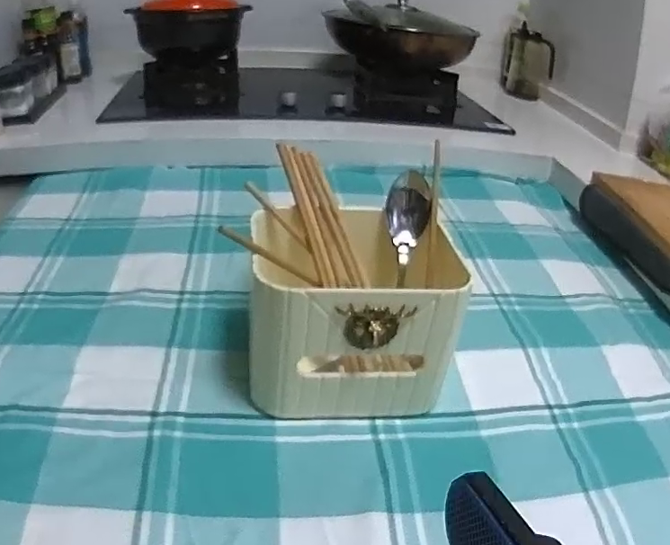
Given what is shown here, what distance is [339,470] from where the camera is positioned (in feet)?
1.282

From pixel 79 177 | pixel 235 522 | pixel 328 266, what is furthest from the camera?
pixel 79 177

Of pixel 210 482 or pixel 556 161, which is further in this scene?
pixel 556 161

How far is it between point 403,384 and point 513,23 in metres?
1.262

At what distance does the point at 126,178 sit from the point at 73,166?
97 millimetres

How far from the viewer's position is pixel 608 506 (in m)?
0.381

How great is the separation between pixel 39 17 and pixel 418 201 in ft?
3.305

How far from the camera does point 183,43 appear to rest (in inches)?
37.53

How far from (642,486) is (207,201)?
626 mm

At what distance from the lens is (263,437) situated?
0.411 meters

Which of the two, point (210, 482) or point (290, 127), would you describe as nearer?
point (210, 482)

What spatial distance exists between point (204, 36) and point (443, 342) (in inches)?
31.59

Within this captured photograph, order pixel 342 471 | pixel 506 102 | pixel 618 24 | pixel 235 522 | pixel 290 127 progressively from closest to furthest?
pixel 235 522
pixel 342 471
pixel 290 127
pixel 618 24
pixel 506 102

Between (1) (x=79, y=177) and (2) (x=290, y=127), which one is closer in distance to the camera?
(1) (x=79, y=177)

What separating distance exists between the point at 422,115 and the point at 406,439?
0.725m

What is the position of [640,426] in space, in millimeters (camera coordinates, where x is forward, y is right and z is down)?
(460, 301, 135)

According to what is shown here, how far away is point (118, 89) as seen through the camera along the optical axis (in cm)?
105.8

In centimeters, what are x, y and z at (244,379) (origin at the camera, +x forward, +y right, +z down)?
(46.2, -7.6, 9.1)

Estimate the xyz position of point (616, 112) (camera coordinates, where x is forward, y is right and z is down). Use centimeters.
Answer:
(102.3, 60.1, -33.3)

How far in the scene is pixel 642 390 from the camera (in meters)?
0.503

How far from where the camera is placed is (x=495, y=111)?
1.117 m

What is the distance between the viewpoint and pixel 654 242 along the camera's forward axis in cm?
65.0

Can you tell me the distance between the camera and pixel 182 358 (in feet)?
1.555
